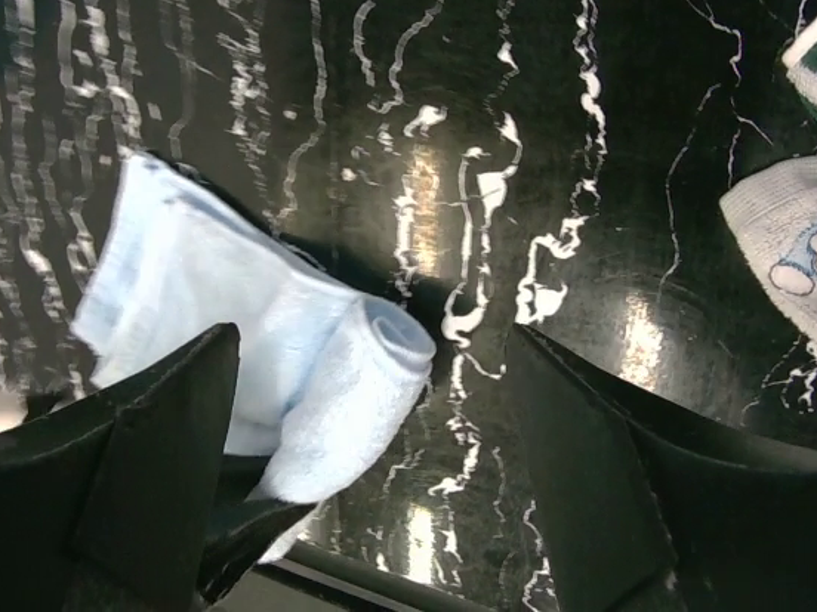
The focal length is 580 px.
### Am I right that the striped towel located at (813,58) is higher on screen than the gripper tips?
Yes.

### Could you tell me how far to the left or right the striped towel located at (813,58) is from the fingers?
Approximately 16 centimetres right.

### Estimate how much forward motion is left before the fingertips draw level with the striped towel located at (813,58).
11 centimetres.

